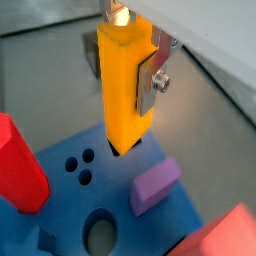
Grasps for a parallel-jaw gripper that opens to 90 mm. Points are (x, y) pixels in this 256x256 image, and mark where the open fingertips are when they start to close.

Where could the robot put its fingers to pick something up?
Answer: [[143, 171], [162, 212]]

